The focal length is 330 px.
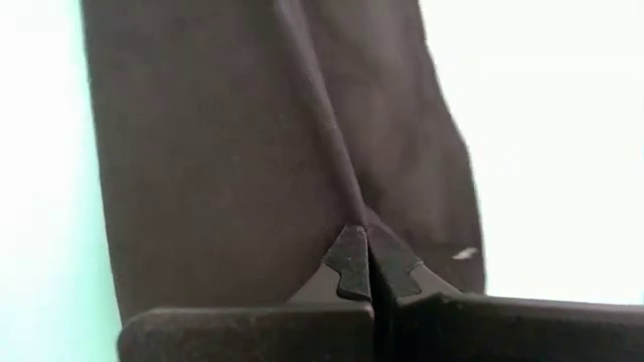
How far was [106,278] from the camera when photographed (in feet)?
0.367

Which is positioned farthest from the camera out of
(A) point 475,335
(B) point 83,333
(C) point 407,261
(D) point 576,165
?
(D) point 576,165

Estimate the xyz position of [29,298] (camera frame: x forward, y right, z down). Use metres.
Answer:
(0.101, -0.093, 0.037)

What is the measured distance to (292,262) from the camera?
12.7 centimetres

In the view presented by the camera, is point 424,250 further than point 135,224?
Yes

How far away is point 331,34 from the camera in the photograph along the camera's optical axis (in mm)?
148

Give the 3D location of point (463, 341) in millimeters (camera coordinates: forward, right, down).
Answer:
(40, 17, 20)

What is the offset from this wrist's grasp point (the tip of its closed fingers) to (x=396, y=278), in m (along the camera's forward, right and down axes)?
(-0.042, 0.005, 0.002)

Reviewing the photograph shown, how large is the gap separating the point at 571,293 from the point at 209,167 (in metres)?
0.233

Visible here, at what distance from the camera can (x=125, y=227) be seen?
0.368 feet

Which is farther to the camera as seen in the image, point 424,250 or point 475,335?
point 424,250

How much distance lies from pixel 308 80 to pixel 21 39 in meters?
0.102

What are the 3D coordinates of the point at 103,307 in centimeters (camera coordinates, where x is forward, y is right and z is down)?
(10.9, -7.5, 4.3)

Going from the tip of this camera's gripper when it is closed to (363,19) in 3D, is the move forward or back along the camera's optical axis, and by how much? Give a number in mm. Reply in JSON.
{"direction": "forward", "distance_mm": 43}

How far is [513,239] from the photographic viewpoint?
0.637 ft

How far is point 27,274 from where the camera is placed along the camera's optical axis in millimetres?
102

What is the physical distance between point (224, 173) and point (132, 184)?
3.2 cm

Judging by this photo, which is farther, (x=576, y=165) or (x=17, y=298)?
(x=576, y=165)

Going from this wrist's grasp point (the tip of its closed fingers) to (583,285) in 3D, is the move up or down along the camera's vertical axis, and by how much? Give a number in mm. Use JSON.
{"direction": "down", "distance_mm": 50}

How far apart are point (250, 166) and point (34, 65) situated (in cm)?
8.4

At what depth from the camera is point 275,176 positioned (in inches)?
5.10

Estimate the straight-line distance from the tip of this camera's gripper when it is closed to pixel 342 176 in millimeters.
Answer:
31

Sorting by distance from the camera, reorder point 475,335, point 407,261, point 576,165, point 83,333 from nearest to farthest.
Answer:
point 475,335 < point 407,261 < point 83,333 < point 576,165

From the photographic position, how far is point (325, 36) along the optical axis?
14.7 centimetres

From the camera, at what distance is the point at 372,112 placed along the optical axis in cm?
15.4

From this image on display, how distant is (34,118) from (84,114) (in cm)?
1.4

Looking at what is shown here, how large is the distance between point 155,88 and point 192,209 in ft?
0.156
